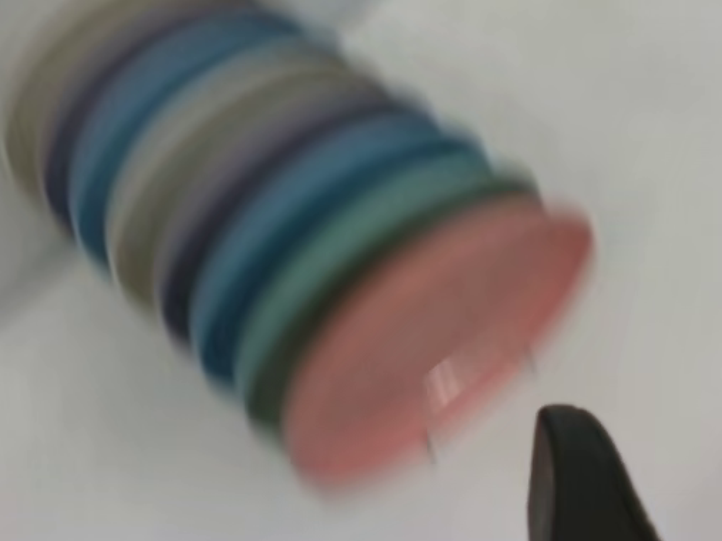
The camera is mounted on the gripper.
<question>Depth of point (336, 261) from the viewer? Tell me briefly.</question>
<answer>The depth of point (336, 261) is 0.374 metres.</answer>
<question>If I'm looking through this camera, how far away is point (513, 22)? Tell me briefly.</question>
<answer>The distance between the lens and point (513, 22) is 0.628 metres.</answer>
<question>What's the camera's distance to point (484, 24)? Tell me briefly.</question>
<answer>From the viewpoint of this photo, point (484, 24) is 0.632 metres away.</answer>
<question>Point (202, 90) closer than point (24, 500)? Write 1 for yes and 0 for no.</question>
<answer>1</answer>
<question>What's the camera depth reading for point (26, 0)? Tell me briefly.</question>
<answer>The depth of point (26, 0) is 0.469 metres.</answer>
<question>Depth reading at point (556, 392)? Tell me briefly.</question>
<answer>From where the picture was taken, point (556, 392) is about 0.528 metres away.</answer>
